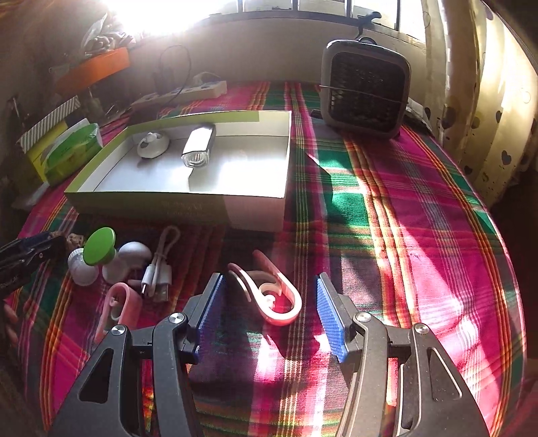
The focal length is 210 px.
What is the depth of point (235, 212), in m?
0.136
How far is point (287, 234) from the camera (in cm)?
14.7
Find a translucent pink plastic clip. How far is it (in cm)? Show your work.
Pixel: (273, 282)
Edge pixels: (251, 301), (282, 273)
Span in pixels = √((282 − 251)² + (301 − 273)²) = 42 px
Actual span ≈ 2.5 cm
Distance = focal length × actual span / span in pixels = 210 × 2.5 / 42 = 12.5 cm
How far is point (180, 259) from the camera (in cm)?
13.7
